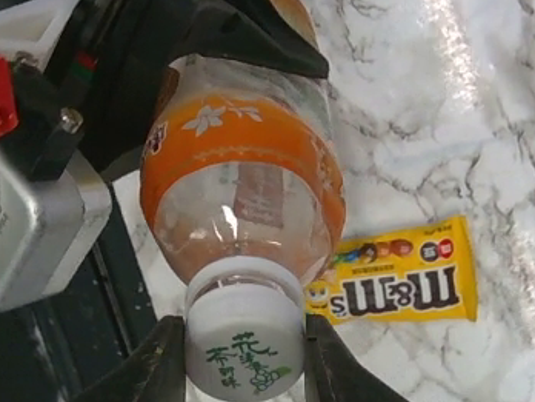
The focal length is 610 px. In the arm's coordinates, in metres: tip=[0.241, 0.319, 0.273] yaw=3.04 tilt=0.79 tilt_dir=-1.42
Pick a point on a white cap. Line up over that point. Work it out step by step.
White cap: pixel (243, 325)
Going straight down, the gripper lands at: (248, 328)
Offset right in the image ≈ 0.003 m
Offset up in the image ≈ 0.004 m
Image right, in the arm's axes = (cos(yaw), sin(yaw)) = (cos(3.04), sin(3.04)) = (-0.995, 0.101)
Image up, in the arm's axes = (-sin(yaw), cos(yaw)) = (-0.101, -0.995)
Move = offset right × image right + offset up × image up = 0.003 × (-0.995, 0.101) + 0.004 × (-0.101, -0.995) = (-0.003, -0.004) m
Goal = tip + move = (0.241, 0.319) + (-0.003, -0.004) = (0.238, 0.315) m
Length of the move = √((-0.003)² + (-0.004)²) = 0.005 m
Lined up to begin with (within 0.02 m)? 0.005 < 0.02, so yes
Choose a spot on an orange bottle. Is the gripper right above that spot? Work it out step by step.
Orange bottle: pixel (243, 187)
Going straight down, the gripper lands at: (248, 328)
Offset right in the image ≈ -0.007 m
Offset up in the image ≈ 0.035 m
Image right, in the arm's axes = (cos(yaw), sin(yaw)) = (cos(3.04), sin(3.04)) = (-0.995, 0.101)
Image up, in the arm's axes = (-sin(yaw), cos(yaw)) = (-0.101, -0.995)
Move = offset right × image right + offset up × image up = -0.007 × (-0.995, 0.101) + 0.035 × (-0.101, -0.995) = (0.003, -0.036) m
Goal = tip + move = (0.241, 0.319) + (0.003, -0.036) = (0.244, 0.283) m
Length of the move = √(0.003² + (-0.036)²) = 0.036 m
Lined up (within 0.02 m)? 0.036 ≥ 0.02, so no
